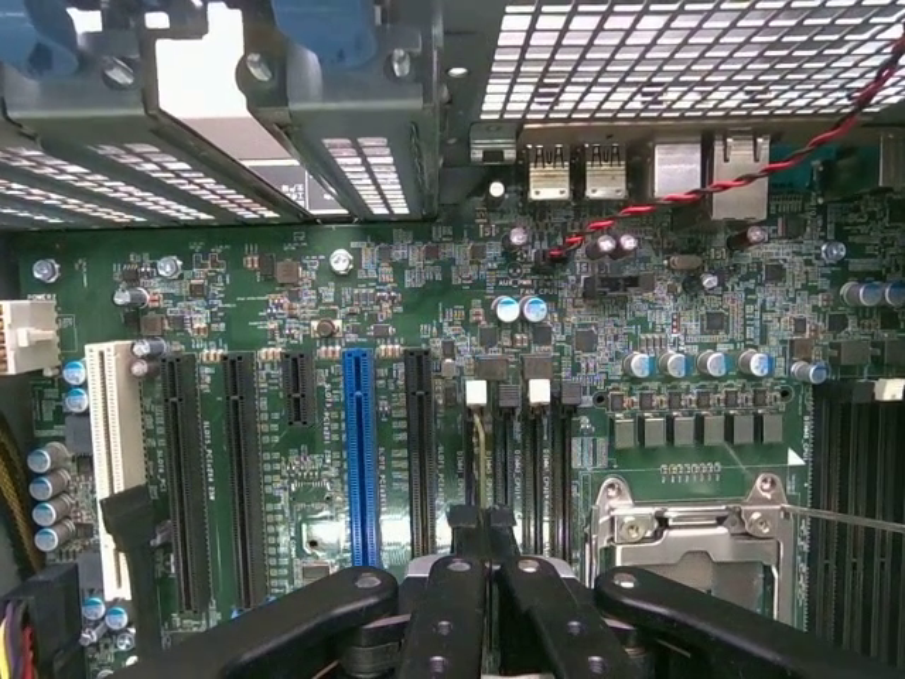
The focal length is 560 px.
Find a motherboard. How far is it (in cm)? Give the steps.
Position in the image: (316, 388)
Edges: (43, 442), (815, 384)
Apparent span = √((815 − 43)² + (442 − 384)²) = 774 px
Physical span ≈ 27.6 cm
Depth = focal length × physical span ÷ apparent span = 560 × 27.6 ÷ 774 = 20.0 cm
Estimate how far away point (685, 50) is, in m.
0.112
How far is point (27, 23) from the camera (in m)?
0.069
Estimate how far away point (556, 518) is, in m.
0.197
